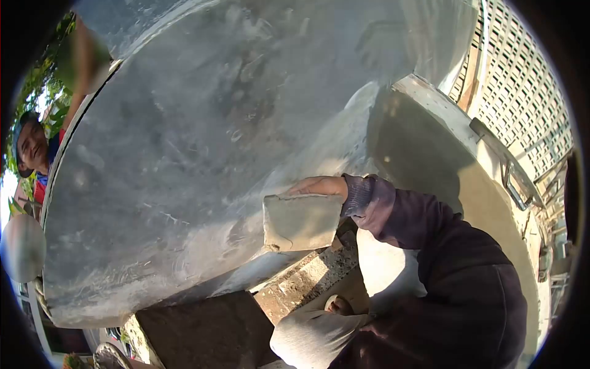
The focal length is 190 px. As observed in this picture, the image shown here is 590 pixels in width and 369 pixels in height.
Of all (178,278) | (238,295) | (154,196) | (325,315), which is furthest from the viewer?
(238,295)

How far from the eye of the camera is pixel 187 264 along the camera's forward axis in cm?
37.0

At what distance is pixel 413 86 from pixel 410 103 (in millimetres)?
70

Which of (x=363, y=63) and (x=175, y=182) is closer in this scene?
(x=175, y=182)

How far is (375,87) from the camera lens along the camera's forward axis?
33.8cm

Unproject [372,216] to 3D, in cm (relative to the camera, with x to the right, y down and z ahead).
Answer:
(13.0, 2.9, 28.1)

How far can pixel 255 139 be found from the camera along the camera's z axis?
24.4 cm

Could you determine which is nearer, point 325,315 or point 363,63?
point 363,63

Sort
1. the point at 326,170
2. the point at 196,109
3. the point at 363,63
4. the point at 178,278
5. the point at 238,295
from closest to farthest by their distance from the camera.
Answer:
the point at 196,109
the point at 363,63
the point at 178,278
the point at 326,170
the point at 238,295

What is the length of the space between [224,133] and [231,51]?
0.10 m

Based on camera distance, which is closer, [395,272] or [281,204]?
[281,204]

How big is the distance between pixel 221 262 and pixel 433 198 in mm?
527

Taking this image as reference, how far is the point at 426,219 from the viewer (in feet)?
0.79

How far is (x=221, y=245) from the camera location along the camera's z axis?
41.8cm

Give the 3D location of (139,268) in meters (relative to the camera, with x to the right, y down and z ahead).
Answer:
(-0.281, 0.129, 0.250)

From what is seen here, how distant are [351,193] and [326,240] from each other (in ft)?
0.26

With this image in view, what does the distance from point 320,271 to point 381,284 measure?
5.099ft

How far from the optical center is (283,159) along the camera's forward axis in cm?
33.1

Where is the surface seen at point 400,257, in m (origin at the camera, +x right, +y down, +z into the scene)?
(0.221, 0.118, 0.321)

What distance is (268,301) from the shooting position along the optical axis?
76.17 inches

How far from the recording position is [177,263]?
0.34 metres

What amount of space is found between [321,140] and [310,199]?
0.19 meters

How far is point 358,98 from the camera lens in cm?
33.4
